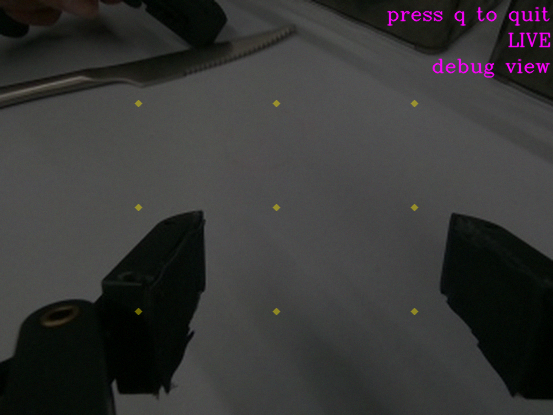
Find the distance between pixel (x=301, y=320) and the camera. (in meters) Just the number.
0.132
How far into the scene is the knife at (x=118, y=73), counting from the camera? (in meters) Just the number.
0.225
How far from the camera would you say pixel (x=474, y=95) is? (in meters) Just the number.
0.177
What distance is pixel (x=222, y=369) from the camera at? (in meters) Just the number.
0.128
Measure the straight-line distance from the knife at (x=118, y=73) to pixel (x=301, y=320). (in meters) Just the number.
0.183
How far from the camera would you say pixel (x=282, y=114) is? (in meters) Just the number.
0.191
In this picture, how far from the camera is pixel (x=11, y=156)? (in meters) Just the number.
0.206
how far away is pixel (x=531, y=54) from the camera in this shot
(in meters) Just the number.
0.162
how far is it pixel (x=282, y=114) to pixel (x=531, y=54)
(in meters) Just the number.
0.115
